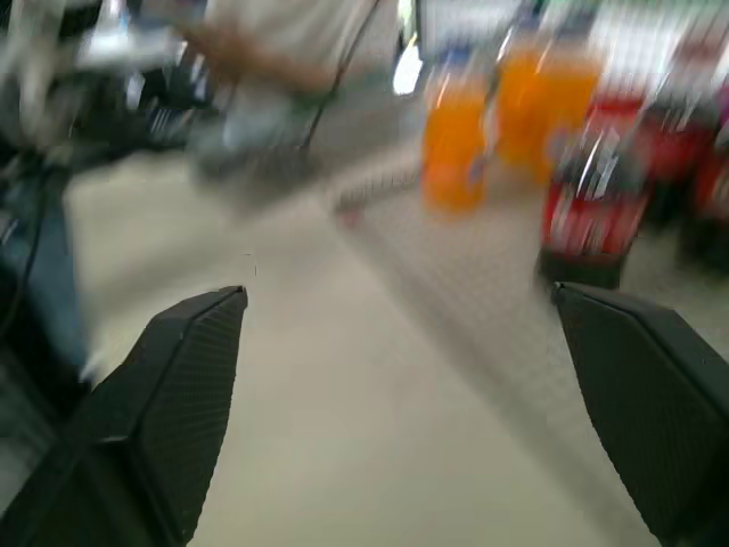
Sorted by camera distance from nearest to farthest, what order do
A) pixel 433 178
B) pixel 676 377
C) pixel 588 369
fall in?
pixel 676 377, pixel 588 369, pixel 433 178

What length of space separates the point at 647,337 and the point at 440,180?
37.2 centimetres

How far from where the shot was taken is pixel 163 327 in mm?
73

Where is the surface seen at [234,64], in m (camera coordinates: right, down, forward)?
(-0.230, -0.381, 0.818)

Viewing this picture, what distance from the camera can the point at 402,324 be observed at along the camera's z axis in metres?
0.36

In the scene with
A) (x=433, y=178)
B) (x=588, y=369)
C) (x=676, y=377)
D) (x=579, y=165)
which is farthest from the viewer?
(x=433, y=178)

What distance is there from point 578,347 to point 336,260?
0.36 meters

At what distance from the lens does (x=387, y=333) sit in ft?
1.17

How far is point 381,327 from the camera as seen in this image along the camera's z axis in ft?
1.18

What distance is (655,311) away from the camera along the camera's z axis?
0.07m

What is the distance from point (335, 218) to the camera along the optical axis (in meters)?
0.51

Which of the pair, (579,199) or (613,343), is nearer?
(613,343)

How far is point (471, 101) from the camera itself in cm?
39.7

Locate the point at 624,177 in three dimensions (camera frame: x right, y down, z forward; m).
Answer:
(0.164, -0.059, 0.277)

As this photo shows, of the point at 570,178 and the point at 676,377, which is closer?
the point at 676,377

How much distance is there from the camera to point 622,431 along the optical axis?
77mm

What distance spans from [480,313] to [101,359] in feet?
1.02

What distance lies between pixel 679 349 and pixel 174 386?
2.94 inches

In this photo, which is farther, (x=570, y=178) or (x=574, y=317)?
(x=570, y=178)

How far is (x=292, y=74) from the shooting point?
3.046 feet

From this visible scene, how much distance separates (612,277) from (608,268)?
0.01m

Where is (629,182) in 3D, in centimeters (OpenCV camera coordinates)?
(16.7, -5.6, 27.8)
